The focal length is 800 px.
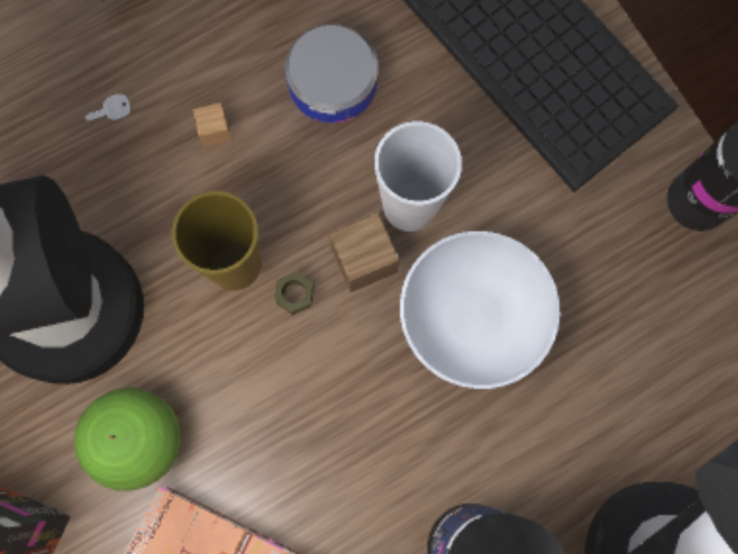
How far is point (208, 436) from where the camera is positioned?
70.0 cm

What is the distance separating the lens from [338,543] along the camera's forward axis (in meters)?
0.680

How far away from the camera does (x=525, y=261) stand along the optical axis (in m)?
0.707

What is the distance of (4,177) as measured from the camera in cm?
75.3

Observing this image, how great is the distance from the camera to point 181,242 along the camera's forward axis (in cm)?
64.6

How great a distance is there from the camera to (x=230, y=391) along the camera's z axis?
0.709 meters

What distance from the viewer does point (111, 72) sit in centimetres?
77.8

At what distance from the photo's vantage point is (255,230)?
2.081 ft
